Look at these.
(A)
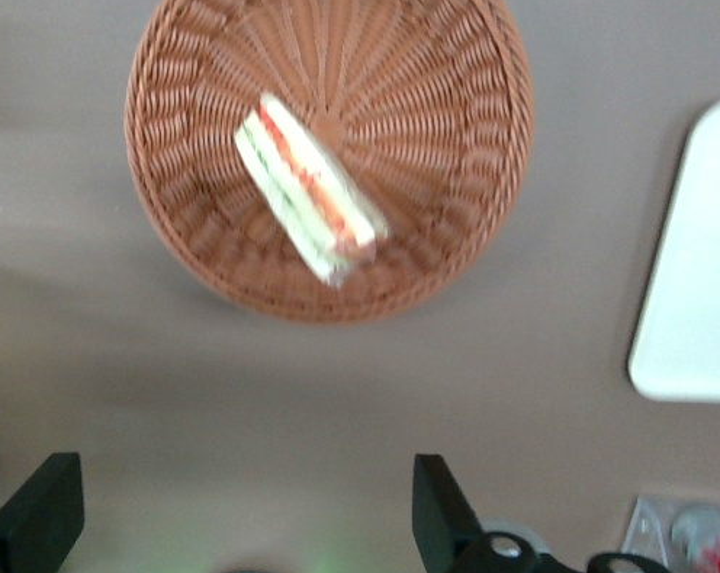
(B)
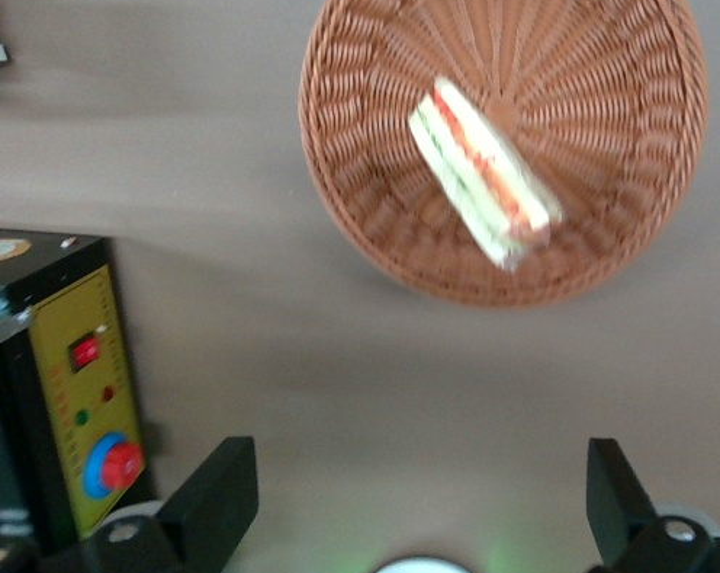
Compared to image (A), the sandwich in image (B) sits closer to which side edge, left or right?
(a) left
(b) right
(b)
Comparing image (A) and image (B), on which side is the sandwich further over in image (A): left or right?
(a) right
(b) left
(b)
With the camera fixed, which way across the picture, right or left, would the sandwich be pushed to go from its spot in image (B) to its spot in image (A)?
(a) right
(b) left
(b)
